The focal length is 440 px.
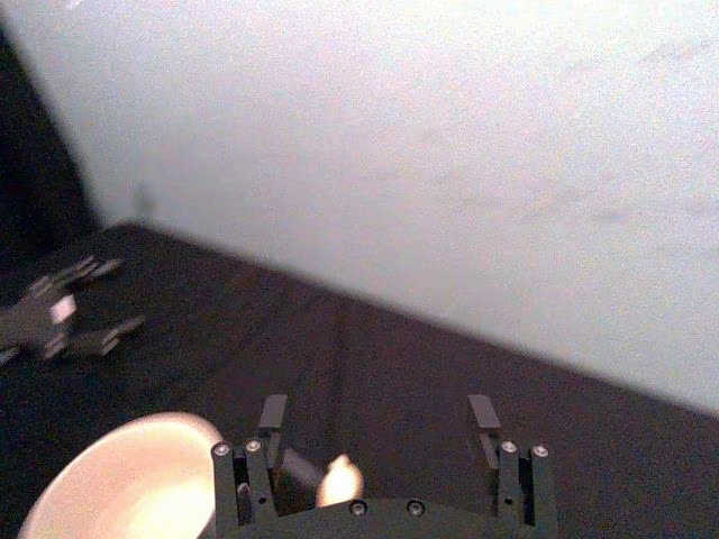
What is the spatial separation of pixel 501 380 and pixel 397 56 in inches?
12.38

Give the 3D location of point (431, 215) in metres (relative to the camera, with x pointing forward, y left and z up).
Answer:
(0.448, -0.076, 0.056)

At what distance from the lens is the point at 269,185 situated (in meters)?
0.58

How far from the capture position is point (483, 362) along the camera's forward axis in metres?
0.45

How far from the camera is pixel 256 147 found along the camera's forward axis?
55.6 cm

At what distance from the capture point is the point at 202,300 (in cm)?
60.8

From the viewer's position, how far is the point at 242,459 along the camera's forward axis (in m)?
0.13

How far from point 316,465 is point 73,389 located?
308 millimetres

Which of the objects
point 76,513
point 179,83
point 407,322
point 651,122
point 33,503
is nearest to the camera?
point 651,122

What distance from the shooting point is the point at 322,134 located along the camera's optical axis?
48.0cm

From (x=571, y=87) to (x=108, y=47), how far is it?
2.065ft

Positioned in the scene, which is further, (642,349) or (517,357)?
(517,357)

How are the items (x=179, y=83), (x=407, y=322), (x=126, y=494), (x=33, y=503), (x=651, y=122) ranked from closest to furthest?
(x=651, y=122) < (x=126, y=494) < (x=33, y=503) < (x=407, y=322) < (x=179, y=83)

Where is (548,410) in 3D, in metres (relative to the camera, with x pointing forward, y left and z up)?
(0.393, -0.171, -0.126)

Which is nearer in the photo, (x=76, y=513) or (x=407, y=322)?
(x=76, y=513)

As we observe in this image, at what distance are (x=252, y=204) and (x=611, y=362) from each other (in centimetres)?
47.7

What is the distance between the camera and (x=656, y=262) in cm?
34.4

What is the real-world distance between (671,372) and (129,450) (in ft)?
1.51

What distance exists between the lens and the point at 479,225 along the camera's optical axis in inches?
16.63

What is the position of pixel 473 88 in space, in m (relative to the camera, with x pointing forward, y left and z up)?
(0.358, -0.095, 0.148)

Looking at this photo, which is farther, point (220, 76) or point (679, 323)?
point (220, 76)

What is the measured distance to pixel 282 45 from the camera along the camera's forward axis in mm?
449

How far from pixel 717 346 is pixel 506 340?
0.589 ft
